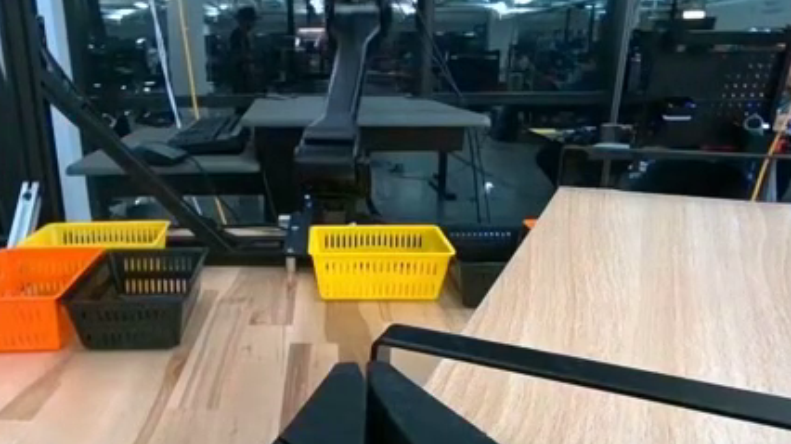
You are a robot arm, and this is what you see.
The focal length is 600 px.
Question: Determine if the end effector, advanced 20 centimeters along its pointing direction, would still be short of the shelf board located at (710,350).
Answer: No.

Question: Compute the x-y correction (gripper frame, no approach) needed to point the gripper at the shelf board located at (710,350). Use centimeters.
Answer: right by 13.8 and down by 4.6

